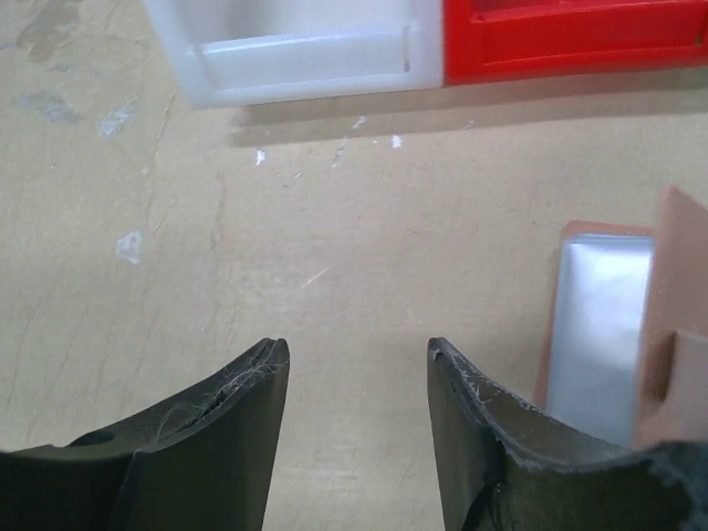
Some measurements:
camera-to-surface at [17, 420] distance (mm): 261
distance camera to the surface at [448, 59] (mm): 200
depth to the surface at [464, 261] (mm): 230
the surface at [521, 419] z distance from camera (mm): 81
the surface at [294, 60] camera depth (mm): 208
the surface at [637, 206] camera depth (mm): 219
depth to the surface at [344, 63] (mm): 207
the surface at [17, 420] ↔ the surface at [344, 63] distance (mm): 251
